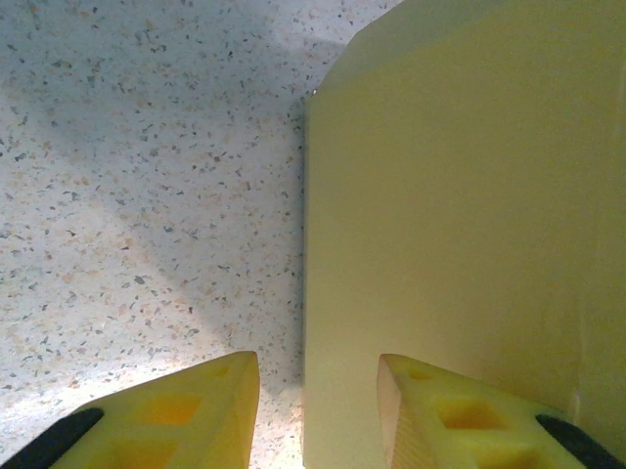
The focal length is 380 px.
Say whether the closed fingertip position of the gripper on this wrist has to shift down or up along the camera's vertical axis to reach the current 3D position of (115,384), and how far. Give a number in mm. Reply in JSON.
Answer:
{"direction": "down", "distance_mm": 35}

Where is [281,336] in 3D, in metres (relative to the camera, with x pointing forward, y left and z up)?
(0.221, 0.018, -0.060)

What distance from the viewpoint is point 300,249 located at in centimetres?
21.9

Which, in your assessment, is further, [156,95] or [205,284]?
[205,284]

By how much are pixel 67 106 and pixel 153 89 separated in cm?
3.4

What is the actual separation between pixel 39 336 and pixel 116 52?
12.2 cm

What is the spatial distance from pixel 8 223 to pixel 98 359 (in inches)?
2.69

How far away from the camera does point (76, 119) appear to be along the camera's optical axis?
0.15 m

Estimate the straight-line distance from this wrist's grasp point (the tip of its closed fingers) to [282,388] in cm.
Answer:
14.7

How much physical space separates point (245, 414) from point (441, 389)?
0.04 m

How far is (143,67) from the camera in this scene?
16.1 centimetres

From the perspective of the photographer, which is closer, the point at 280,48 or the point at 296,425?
the point at 280,48

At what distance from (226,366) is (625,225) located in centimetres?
7.7

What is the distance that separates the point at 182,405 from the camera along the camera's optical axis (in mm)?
71

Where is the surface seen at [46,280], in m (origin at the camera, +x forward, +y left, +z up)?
(0.154, 0.109, -0.019)

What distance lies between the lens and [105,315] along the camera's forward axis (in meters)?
0.17

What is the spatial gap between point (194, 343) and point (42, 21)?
5.92 inches

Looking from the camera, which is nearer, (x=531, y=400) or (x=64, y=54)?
(x=531, y=400)

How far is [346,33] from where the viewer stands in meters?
0.21

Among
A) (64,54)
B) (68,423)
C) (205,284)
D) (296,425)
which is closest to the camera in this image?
(68,423)

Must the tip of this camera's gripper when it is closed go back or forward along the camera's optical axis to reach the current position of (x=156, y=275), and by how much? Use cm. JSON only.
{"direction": "forward", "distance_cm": 8.4}

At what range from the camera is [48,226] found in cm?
15.2

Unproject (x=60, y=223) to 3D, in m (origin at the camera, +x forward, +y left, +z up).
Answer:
(0.153, 0.103, 0.004)

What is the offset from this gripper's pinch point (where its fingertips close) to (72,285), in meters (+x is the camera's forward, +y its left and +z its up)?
(0.066, 0.103, 0.012)

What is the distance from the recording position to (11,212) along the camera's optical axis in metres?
0.14

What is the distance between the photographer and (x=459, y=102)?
92 millimetres

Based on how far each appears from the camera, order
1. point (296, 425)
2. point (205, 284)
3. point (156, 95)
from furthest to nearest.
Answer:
point (296, 425) → point (205, 284) → point (156, 95)
